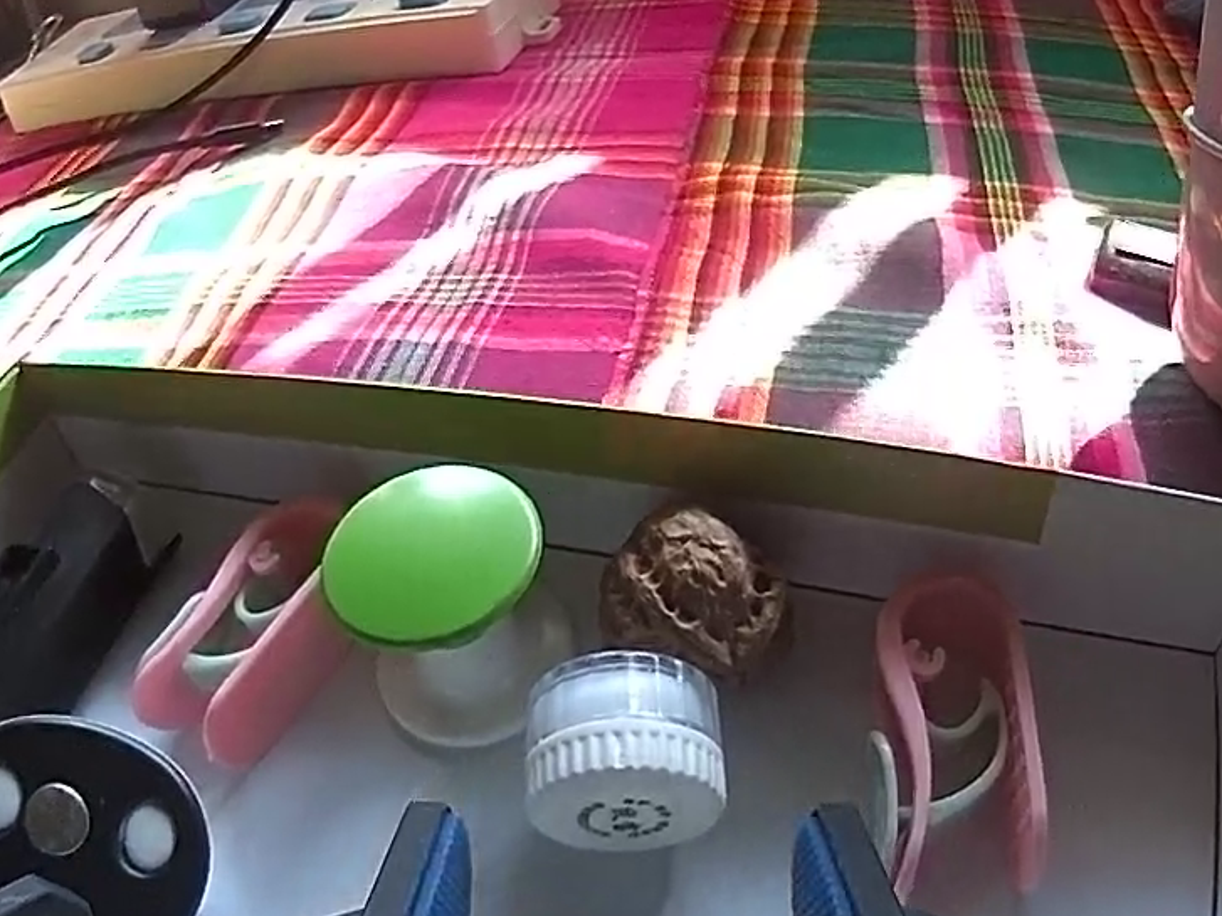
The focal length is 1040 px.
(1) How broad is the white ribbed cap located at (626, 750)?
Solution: 0.025 meters
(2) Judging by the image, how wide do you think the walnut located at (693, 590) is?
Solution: 0.027 meters
